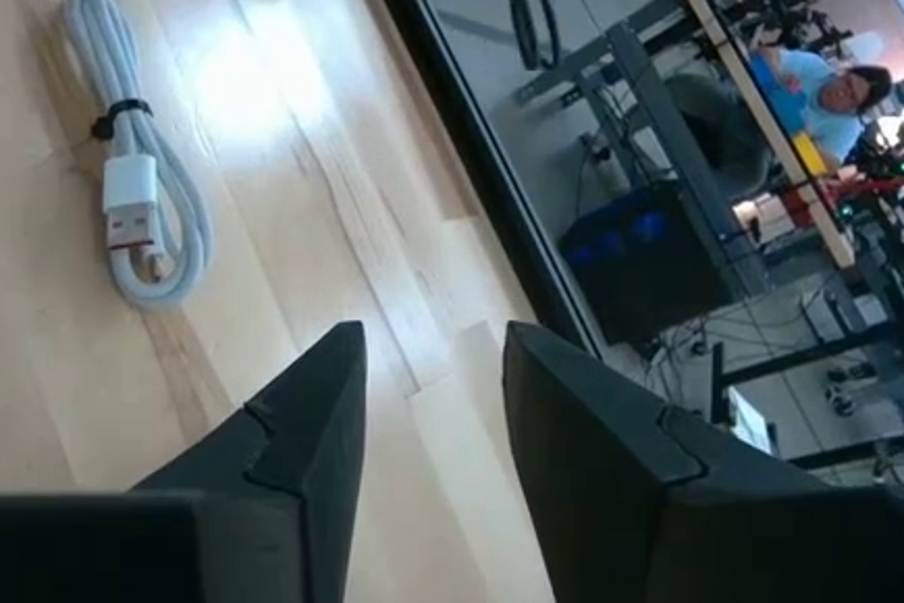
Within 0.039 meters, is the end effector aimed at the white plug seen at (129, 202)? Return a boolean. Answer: False
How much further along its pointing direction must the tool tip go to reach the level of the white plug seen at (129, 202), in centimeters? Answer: 8.3 centimeters.
